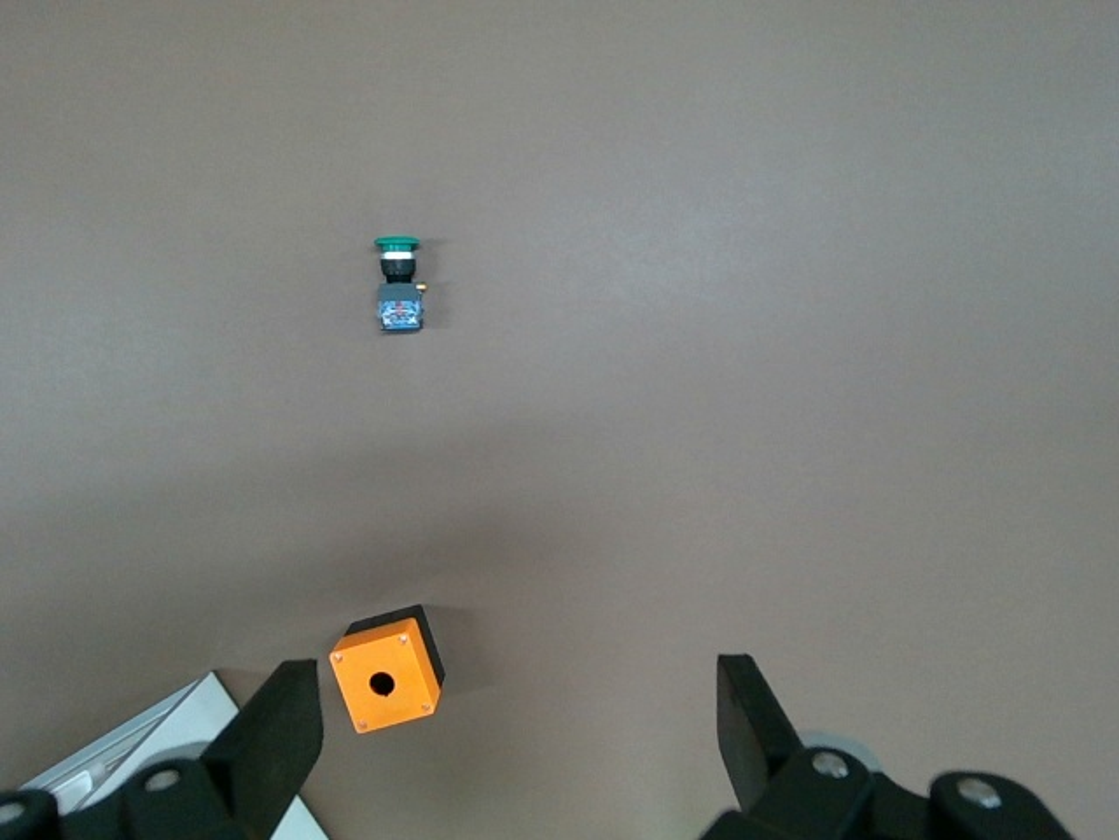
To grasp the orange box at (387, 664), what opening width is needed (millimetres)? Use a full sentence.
A gripper closing on the orange box at (387, 664) needs an opening of about 89 millimeters.

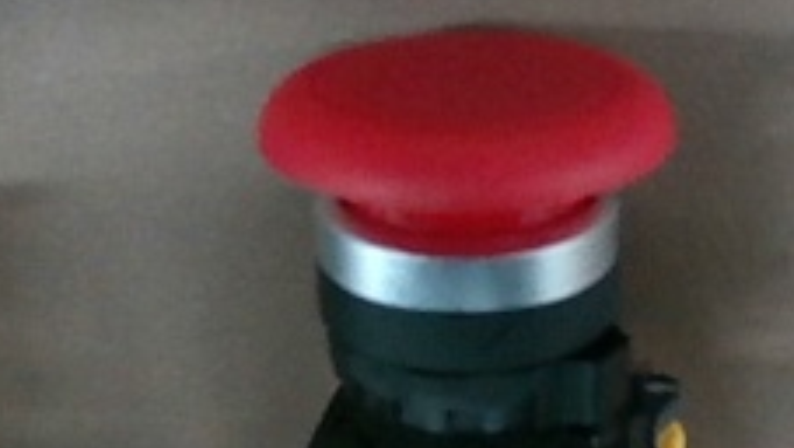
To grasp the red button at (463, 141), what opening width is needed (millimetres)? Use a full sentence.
A gripper closing on the red button at (463, 141) needs an opening of about 39 millimeters.

